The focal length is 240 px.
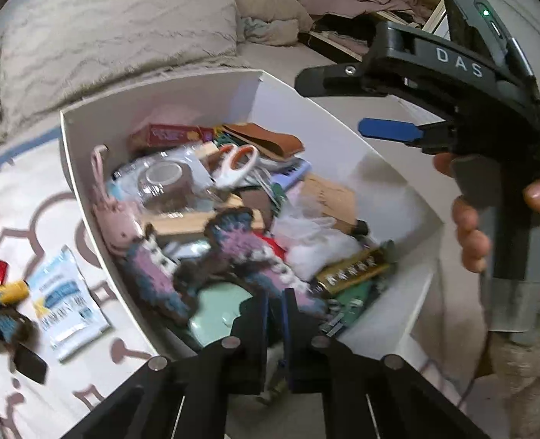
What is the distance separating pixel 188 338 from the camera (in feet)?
0.402

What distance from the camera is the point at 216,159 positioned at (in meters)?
0.250

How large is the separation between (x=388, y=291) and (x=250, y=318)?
0.546 ft

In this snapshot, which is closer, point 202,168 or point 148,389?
point 148,389

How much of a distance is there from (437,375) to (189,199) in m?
0.352

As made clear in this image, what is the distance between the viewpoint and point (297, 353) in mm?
72

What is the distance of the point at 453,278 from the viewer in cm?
32.7

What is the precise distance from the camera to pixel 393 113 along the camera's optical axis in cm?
70.9

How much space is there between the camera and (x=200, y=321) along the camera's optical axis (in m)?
0.126

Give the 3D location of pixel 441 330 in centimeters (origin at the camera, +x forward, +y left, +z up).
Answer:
(25.0, -25.3, -15.8)

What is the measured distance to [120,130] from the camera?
205 mm

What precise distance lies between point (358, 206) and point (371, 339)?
17.4 centimetres

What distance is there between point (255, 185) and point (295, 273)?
0.392 feet

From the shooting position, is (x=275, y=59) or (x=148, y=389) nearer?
(x=148, y=389)

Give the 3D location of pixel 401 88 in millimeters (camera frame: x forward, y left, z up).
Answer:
(79, -56, 58)

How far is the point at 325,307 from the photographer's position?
17.1 cm

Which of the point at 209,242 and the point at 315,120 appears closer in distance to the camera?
the point at 209,242

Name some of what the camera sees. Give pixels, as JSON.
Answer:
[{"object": "white box", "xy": [83, 187]}]
